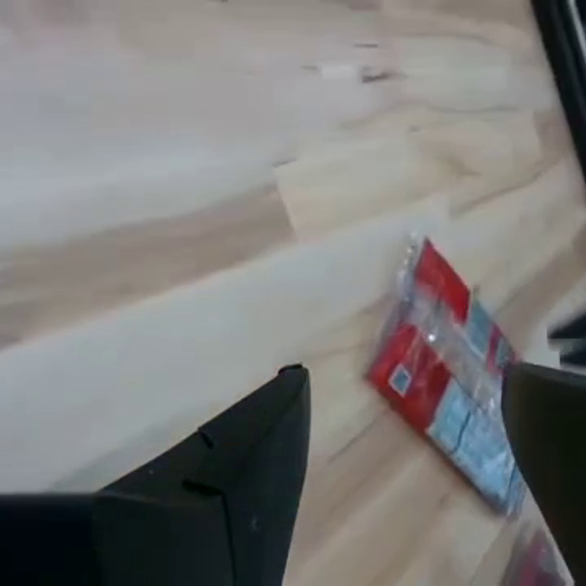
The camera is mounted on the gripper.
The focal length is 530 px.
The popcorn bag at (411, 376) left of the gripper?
No
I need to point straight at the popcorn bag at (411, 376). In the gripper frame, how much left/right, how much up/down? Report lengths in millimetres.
Right: 24 mm, then down: 106 mm
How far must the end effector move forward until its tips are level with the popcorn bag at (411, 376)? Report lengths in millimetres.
About 201 mm
